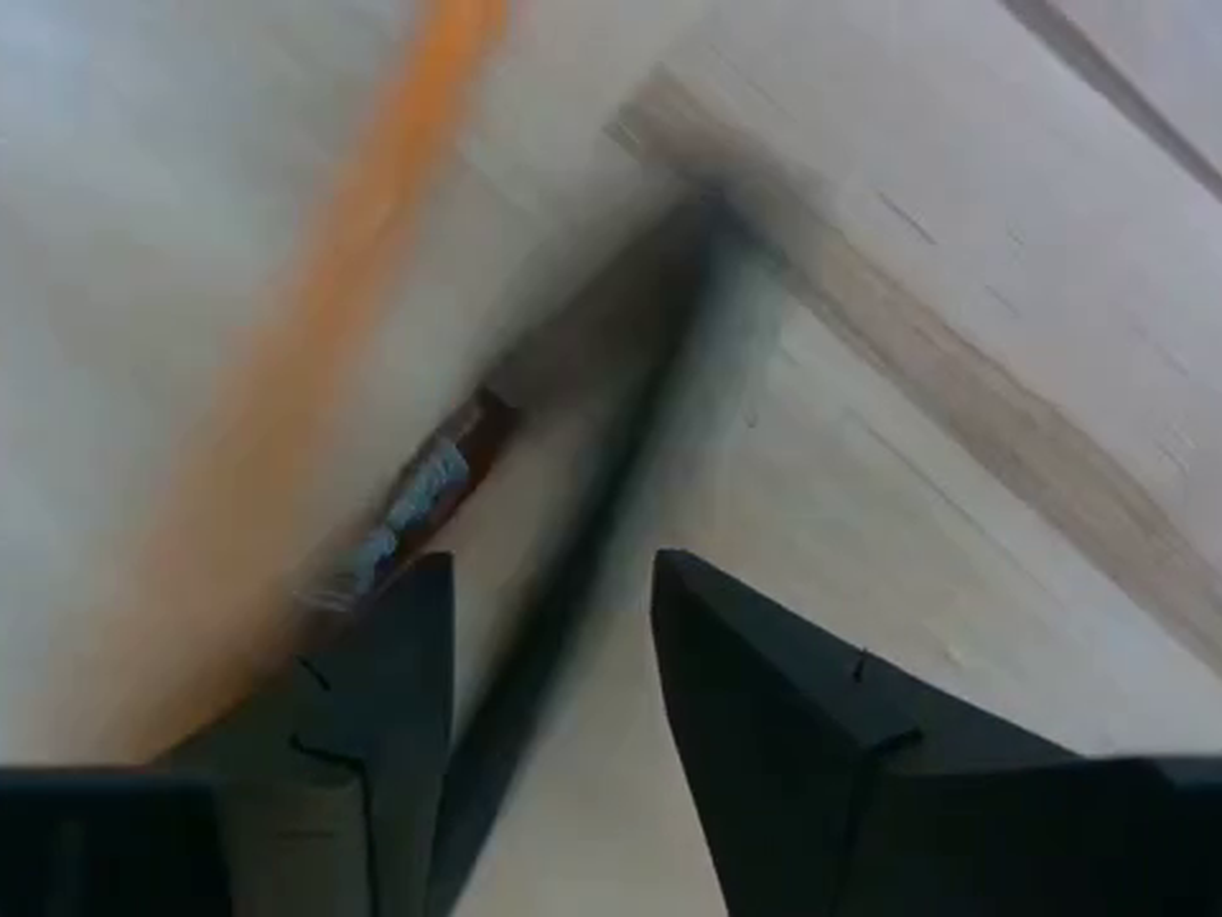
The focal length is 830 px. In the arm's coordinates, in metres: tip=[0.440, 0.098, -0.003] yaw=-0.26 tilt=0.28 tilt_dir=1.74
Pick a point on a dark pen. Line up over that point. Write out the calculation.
Dark pen: pixel (571, 574)
Spot straight below the gripper: (571, 591)
Gap right in the picture ≈ -0.001 m
Gap up in the picture ≈ 0.002 m
Picture right, in the arm's axes = (cos(yaw), sin(yaw)) = (cos(-0.26), sin(-0.26)) = (0.966, -0.257)
Picture up, in the arm's axes = (-sin(yaw), cos(yaw)) = (0.257, 0.966)
Move = gap right · picture right + gap up · picture up = -0.001 · (0.966, -0.257) + 0.002 · (0.257, 0.966) = (0.000, 0.002) m
New position = tip + move = (0.440, 0.098) + (0.000, 0.002) = (0.440, 0.100) m
Distance to move = √(0.000² + 0.002²) = 0.002 m
Lined up already (within 0.02 m)? 0.002 < 0.02, so yes
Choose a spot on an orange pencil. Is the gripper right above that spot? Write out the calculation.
Orange pencil: pixel (319, 332)
Spot straight below the gripper: (571, 591)
Gap right in the picture ≈ -0.034 m
Gap up in the picture ≈ 0.035 m
Picture right, in the arm's axes = (cos(yaw), sin(yaw)) = (cos(-0.26), sin(-0.26)) = (0.966, -0.257)
Picture up, in the arm's axes = (-sin(yaw), cos(yaw)) = (0.257, 0.966)
Move = gap right · picture right + gap up · picture up = -0.034 · (0.966, -0.257) + 0.035 · (0.257, 0.966) = (-0.024, 0.043) m
New position = tip + move = (0.440, 0.098) + (-0.024, 0.043) = (0.416, 0.141) m
Distance to move = √((-0.024)² + 0.043²) = 0.049 m
Lined up (within 0.02 m)? 0.049 ≥ 0.02, so no
